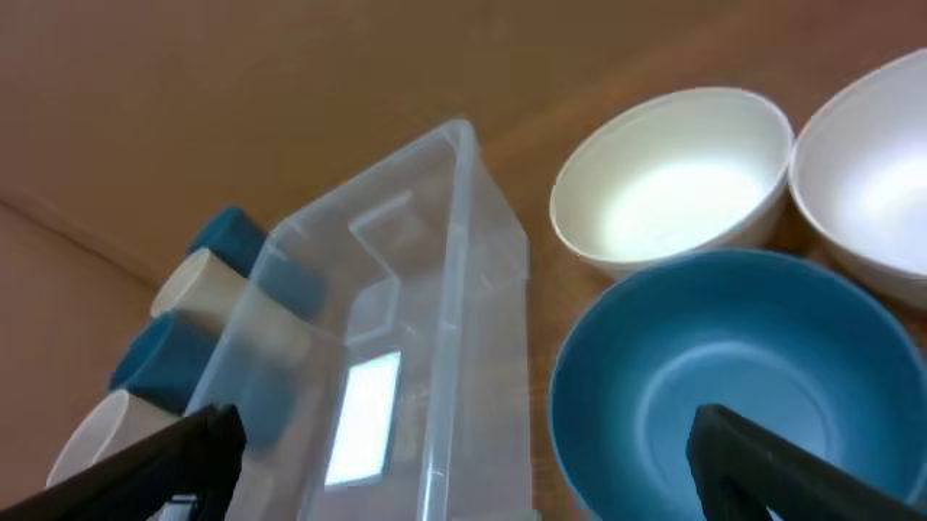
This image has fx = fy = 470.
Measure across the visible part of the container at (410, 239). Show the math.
Real span ≈ 28.1 cm
Opposite edges: (229, 323), (525, 319)
Apparent span = √((525 − 229)² + (323 − 319)²) = 296 px
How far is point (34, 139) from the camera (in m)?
0.764
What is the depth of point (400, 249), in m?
0.525
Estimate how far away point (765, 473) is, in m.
0.072
